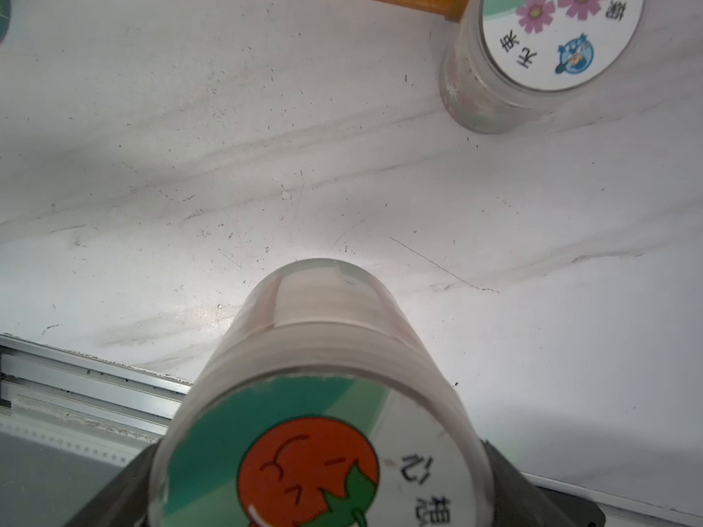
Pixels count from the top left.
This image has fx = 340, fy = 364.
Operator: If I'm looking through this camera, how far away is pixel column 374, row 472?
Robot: 74 mm
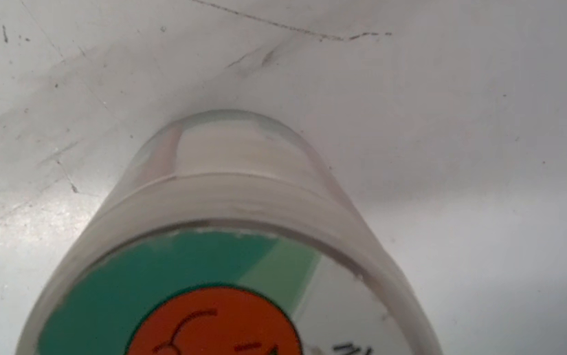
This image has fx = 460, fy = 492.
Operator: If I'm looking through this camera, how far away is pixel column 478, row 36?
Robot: 162 mm
